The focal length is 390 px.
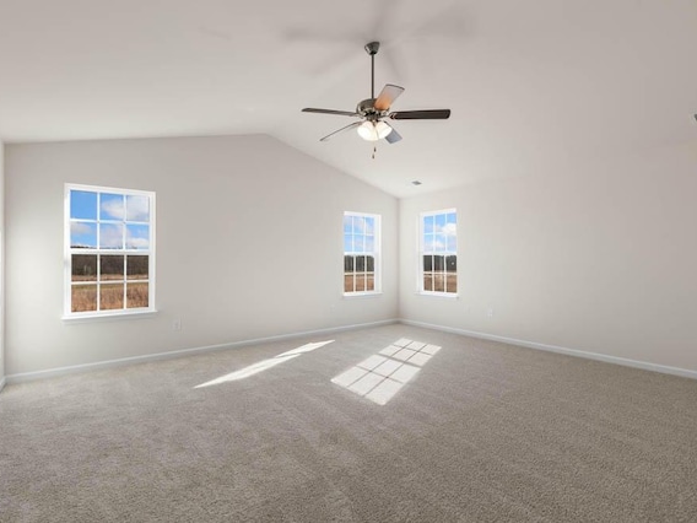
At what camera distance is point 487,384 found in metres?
3.92

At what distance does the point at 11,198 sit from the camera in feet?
13.0

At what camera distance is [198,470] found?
91.2 inches

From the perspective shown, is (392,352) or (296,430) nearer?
(296,430)

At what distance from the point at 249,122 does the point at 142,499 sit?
164 inches

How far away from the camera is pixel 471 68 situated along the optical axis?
11.4 feet

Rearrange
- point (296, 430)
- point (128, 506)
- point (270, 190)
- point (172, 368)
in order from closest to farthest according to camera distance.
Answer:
point (128, 506) → point (296, 430) → point (172, 368) → point (270, 190)

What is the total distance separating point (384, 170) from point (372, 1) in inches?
145

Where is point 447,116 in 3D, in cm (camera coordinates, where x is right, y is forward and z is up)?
(76, 303, 113)

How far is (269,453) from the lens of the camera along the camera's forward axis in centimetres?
253

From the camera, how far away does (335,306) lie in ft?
21.6

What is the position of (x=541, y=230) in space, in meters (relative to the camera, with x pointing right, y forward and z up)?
(2.69, 5.45, 0.44)

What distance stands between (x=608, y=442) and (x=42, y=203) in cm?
552

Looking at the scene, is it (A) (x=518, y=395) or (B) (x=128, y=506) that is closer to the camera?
(B) (x=128, y=506)

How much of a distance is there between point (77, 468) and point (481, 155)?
5217mm

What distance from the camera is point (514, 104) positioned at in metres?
3.97

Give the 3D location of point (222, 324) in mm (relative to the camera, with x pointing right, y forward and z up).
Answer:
(-1729, 5335, -867)

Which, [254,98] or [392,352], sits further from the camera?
[392,352]

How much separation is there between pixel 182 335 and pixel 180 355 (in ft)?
0.81

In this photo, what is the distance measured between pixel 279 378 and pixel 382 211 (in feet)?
13.4

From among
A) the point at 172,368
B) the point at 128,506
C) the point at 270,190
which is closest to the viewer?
the point at 128,506

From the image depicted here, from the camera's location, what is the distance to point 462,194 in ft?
21.2

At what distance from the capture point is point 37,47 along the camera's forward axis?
2312 millimetres
